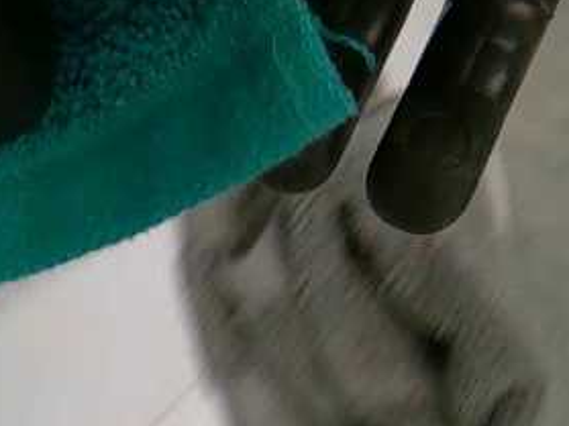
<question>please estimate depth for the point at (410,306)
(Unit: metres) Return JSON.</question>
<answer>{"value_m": 0.263}</answer>
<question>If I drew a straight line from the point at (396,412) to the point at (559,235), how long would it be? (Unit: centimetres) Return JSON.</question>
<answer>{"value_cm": 44.7}</answer>
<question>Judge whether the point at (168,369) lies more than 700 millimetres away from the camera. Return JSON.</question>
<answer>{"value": false}</answer>
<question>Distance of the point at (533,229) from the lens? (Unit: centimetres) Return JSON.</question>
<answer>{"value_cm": 69.0}</answer>
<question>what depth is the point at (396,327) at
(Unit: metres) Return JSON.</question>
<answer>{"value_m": 0.268}</answer>
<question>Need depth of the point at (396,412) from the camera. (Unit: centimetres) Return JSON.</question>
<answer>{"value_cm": 27.9}</answer>
